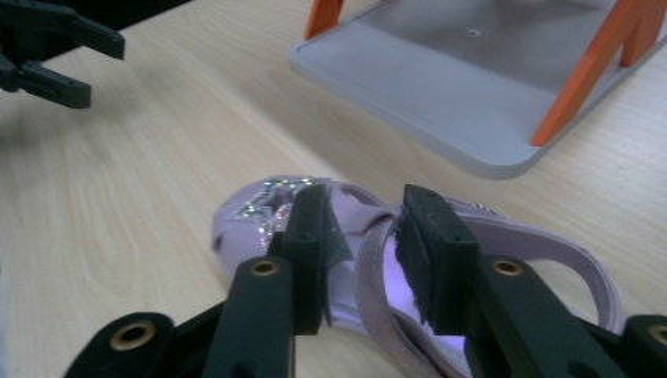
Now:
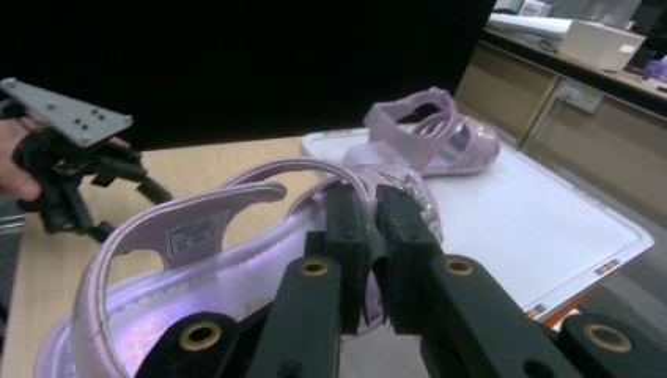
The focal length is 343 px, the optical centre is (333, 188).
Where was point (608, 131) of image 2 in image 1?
out of view
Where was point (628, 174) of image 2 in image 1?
out of view
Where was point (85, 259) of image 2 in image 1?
[62, 137]
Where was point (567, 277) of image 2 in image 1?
out of view
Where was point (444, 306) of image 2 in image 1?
on the gripper
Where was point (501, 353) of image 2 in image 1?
on the gripper
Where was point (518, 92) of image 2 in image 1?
out of view
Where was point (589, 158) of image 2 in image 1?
out of view
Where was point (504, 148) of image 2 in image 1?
out of view
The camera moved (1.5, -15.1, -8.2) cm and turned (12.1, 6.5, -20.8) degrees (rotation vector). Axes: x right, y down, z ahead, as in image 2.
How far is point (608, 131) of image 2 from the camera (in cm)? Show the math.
Match in image 1: out of view, so can't triangulate
Estimated depth ≈ 141.3 cm
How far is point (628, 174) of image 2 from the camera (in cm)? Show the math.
Match in image 1: out of view, so can't triangulate
Estimated depth ≈ 138.9 cm
